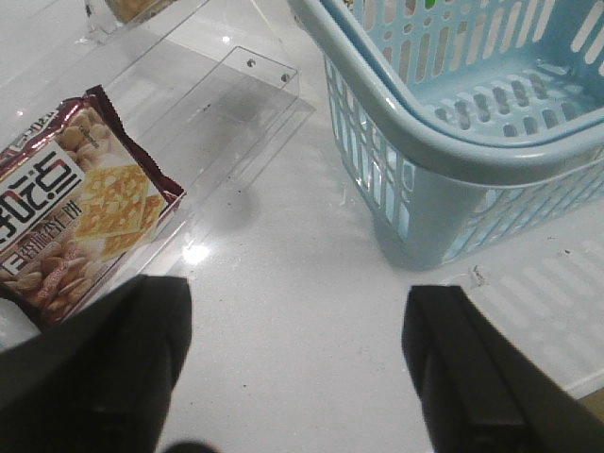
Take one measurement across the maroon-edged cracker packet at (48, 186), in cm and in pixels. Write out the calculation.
Physical size ≈ 11.3 cm
Edge pixels: (11, 143), (115, 265)
Size in the image = sqrt((115 - 11)^2 + (265 - 143)^2) = 160 px
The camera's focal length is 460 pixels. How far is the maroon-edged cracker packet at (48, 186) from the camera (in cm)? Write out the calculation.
Depth = focal length * physical size / size in the image = 460 * 11.3 / 160 = 32.5 cm
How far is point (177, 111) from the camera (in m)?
0.484
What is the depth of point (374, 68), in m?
0.237
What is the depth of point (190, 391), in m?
0.330
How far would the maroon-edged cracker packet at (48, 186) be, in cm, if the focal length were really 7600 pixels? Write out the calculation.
Depth = focal length * physical size / size in the image = 7600 * 11.3 / 160 = 536.8 cm
